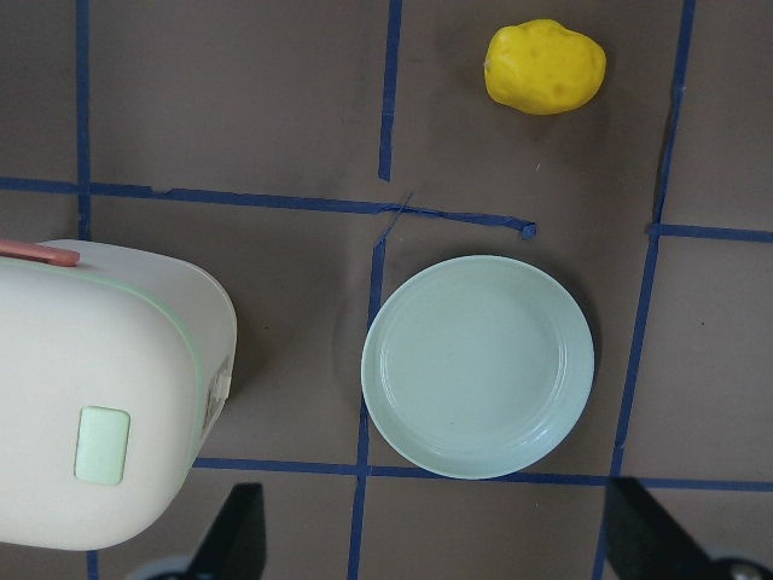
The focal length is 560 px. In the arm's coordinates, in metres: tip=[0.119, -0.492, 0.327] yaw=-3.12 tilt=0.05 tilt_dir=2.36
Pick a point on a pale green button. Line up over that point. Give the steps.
Pale green button: pixel (103, 434)
Spot straight below the gripper: (391, 311)
Gap right in the picture ≈ -0.165 m
Gap up in the picture ≈ -0.037 m
Picture right, in the arm's axes = (cos(yaw), sin(yaw)) = (cos(-3.12), sin(-3.12)) = (-1.000, -0.022)
Picture up, in the arm's axes = (-sin(yaw), cos(yaw)) = (0.022, -1.000)
Move = gap right * picture right + gap up * picture up = -0.165 * (-1.000, -0.022) + (-0.037) * (0.022, -1.000) = (0.164, 0.041) m
Goal = tip + move = (0.119, -0.492) + (0.164, 0.041) = (0.283, -0.451) m
Distance to move = sqrt(0.164^2 + 0.041^2) = 0.169 m
Already lined up (within 0.02 m)? 0.169 >= 0.02, so no
